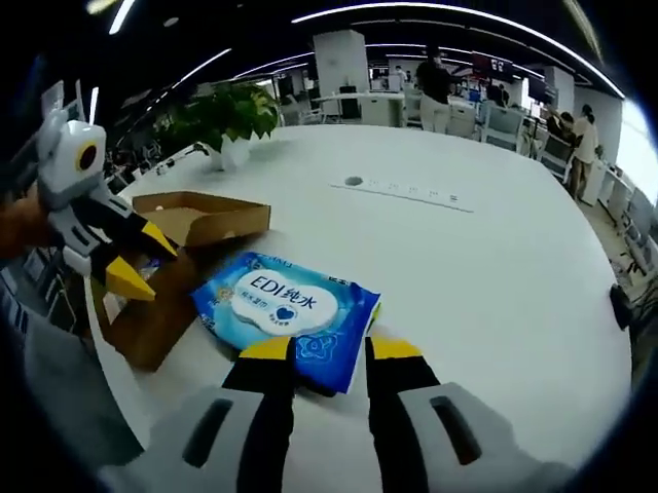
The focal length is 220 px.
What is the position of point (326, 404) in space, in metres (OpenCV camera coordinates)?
(-0.004, 0.147, 0.157)

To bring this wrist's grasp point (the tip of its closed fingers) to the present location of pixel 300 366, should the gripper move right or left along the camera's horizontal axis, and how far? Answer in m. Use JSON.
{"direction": "left", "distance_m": 0.034}

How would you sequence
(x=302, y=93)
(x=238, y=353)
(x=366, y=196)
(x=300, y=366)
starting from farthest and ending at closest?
(x=302, y=93)
(x=366, y=196)
(x=238, y=353)
(x=300, y=366)

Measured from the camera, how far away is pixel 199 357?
0.194 meters

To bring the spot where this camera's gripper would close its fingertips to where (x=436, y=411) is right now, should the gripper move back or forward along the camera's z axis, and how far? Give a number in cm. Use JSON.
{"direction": "back", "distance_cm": 7.8}

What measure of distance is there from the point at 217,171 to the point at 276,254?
1.806ft

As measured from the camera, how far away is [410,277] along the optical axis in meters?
0.253

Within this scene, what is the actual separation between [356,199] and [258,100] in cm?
46.5

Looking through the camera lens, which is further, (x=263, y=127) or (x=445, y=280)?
(x=263, y=127)

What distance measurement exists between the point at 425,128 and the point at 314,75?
4.174 meters

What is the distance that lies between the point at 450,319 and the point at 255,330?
201 millimetres

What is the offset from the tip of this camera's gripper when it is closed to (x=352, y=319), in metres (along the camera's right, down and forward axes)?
(0.007, 0.011, 0.049)

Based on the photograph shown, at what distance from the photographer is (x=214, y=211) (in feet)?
1.303

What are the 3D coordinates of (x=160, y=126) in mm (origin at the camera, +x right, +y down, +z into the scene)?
(-4798, -3292, 4051)

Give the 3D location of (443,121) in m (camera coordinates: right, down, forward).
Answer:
(1.344, -1.439, 2.022)

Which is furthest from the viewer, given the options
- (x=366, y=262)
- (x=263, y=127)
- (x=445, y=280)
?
(x=263, y=127)

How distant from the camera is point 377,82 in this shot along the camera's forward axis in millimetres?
4208

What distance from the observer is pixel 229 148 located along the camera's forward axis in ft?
1.962

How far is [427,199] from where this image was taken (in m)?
0.376

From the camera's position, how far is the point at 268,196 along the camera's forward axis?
450 millimetres

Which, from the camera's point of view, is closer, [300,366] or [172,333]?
[300,366]

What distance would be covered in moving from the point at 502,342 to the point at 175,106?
728.4 centimetres

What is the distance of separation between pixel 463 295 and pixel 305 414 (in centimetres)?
21.7

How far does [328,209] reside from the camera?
38.3 cm

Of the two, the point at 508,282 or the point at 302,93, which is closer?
the point at 508,282

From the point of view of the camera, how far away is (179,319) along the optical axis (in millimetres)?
211

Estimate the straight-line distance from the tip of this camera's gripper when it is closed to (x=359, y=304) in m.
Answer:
0.062
